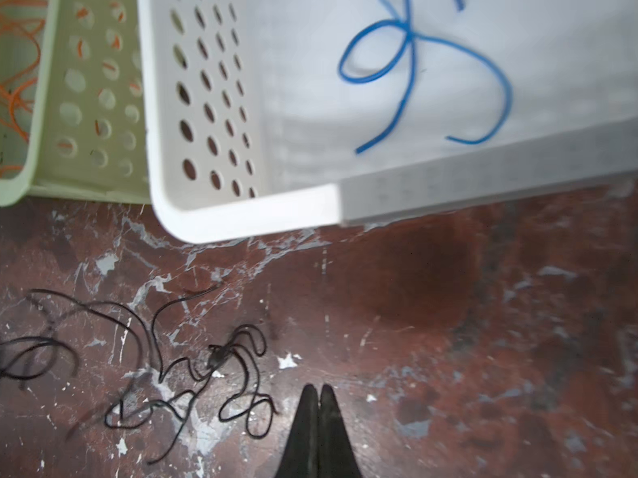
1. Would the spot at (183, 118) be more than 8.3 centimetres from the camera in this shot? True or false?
True
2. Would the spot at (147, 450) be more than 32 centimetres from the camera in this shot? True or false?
False
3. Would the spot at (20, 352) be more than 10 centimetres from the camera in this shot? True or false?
True
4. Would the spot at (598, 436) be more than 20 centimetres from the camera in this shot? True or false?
False
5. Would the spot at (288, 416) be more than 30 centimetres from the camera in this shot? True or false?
False
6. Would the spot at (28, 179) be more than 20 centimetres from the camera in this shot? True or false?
False
